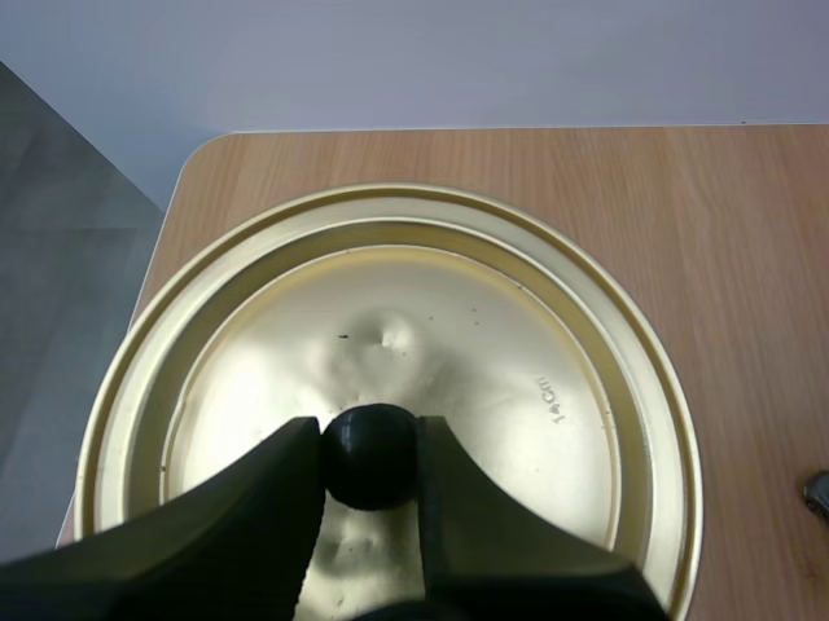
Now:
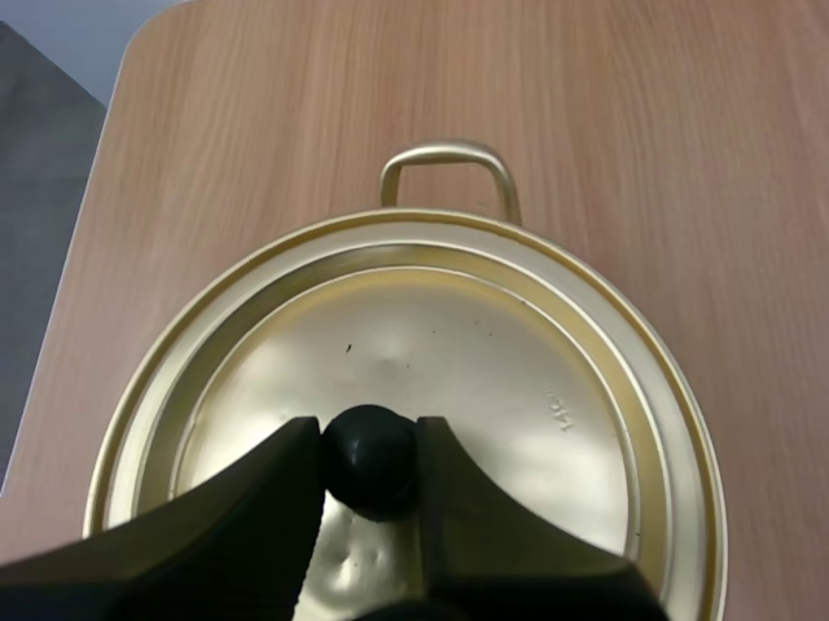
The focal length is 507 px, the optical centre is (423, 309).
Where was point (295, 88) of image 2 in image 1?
hidden
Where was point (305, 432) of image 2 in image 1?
on the gripper
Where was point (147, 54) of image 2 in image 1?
[199, 173]
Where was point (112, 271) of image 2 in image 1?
hidden
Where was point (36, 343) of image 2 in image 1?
[25, 387]
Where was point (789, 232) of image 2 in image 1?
[674, 347]
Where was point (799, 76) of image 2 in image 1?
[685, 234]
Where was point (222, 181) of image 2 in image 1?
hidden
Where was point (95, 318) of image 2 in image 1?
hidden
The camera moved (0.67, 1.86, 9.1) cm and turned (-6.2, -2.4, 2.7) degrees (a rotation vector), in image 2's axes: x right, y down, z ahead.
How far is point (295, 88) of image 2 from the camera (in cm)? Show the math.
Match in image 1: hidden, so can't triangulate
Depth ≈ 32.2 cm
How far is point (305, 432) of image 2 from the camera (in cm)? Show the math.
Match in image 1: it moves with the camera, so can't triangulate
Depth ≈ 11.1 cm
